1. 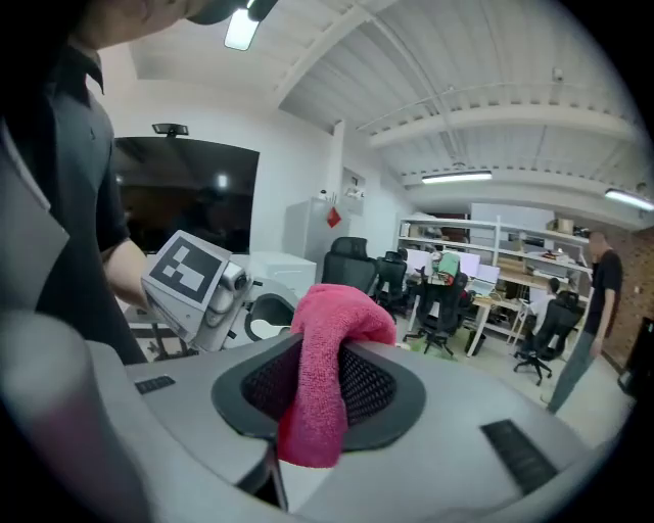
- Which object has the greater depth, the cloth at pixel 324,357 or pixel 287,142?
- Pixel 287,142
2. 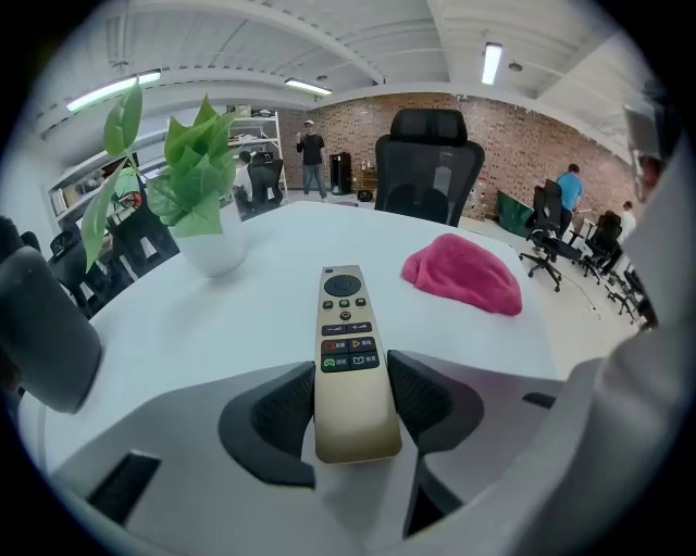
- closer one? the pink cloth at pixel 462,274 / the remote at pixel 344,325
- The remote
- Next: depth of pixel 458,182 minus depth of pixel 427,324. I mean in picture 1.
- About 0.95 m
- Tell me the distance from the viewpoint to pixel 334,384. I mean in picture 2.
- About 0.08 m
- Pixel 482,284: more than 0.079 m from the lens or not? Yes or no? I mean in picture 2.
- Yes
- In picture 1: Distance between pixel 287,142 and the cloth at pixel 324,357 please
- About 1.99 m
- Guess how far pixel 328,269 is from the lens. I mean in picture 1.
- About 1.31 m
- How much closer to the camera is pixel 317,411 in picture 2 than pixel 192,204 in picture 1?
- 0.61 m
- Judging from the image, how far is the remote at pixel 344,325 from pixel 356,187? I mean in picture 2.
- About 4.54 m
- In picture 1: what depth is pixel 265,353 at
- About 0.07 m
